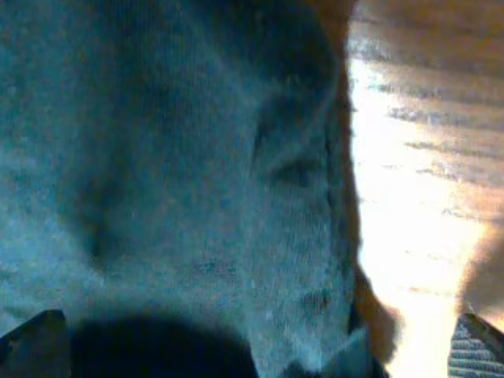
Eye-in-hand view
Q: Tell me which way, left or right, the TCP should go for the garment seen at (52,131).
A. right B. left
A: B
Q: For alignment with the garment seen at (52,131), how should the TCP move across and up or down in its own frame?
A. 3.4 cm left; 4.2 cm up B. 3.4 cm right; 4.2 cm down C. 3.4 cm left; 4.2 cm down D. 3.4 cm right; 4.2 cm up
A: A
